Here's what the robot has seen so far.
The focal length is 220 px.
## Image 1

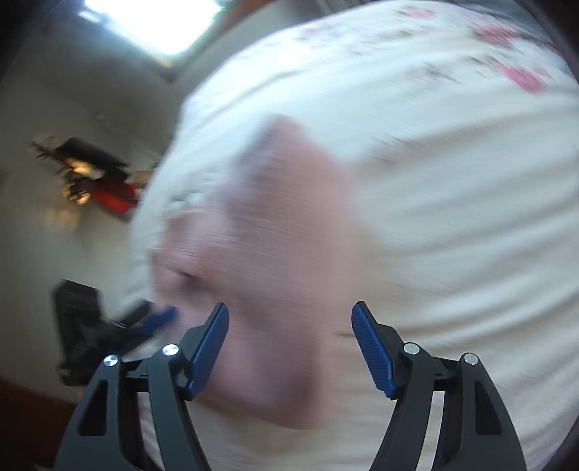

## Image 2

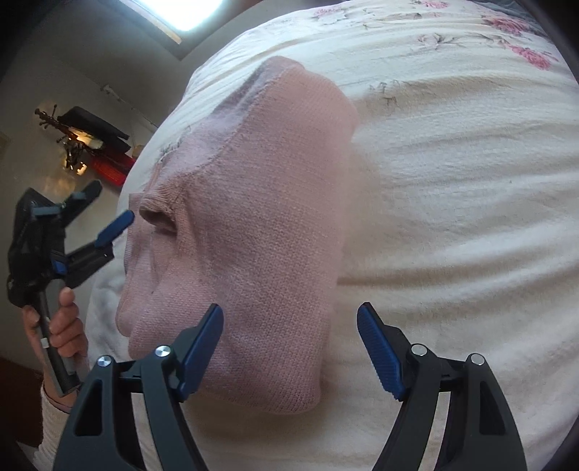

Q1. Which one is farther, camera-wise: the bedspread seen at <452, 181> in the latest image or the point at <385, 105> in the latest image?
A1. the point at <385, 105> in the latest image

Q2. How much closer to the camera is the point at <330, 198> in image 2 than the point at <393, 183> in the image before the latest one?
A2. 6.9 cm

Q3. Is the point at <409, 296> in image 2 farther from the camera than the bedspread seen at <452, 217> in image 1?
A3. no

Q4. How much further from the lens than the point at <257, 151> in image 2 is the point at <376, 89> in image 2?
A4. 4.6 cm

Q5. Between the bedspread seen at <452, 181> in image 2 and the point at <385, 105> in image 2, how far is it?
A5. 10.6 cm

